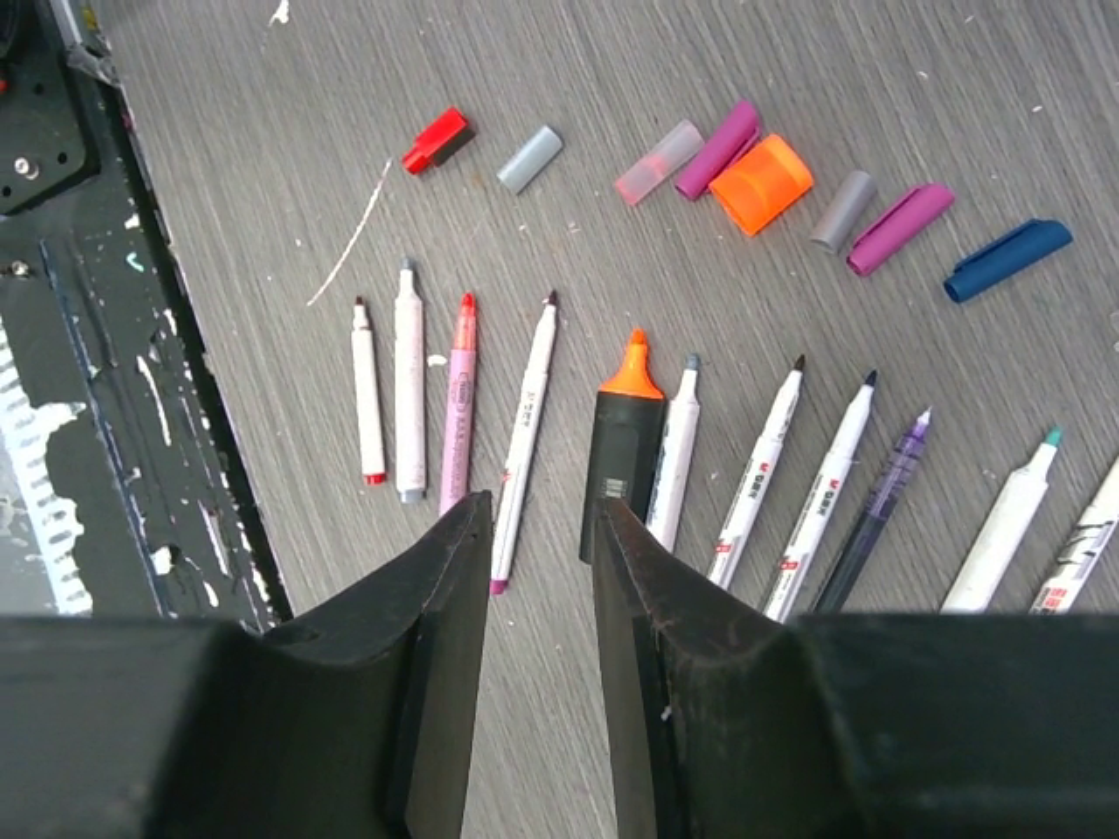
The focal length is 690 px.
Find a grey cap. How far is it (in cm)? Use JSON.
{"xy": [857, 193], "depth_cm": 26.3}
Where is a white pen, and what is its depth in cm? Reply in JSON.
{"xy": [826, 490], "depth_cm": 26.8}
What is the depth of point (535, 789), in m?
0.31
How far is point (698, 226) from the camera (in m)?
0.28
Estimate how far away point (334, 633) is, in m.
0.07
